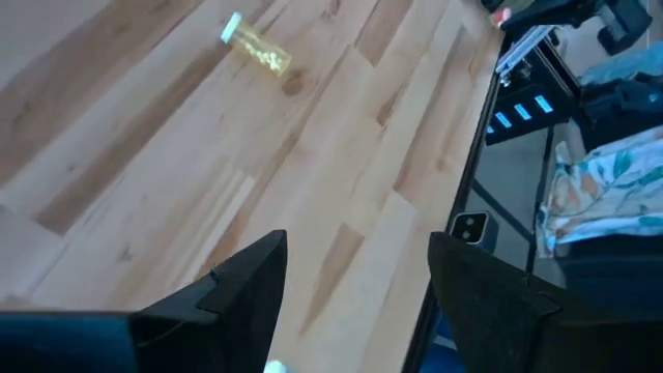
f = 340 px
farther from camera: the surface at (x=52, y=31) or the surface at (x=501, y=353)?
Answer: surface at (x=52, y=31)
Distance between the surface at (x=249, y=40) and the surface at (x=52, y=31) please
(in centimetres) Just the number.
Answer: 15.0
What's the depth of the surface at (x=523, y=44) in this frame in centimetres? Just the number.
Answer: 55.0
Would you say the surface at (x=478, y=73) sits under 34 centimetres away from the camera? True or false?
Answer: false
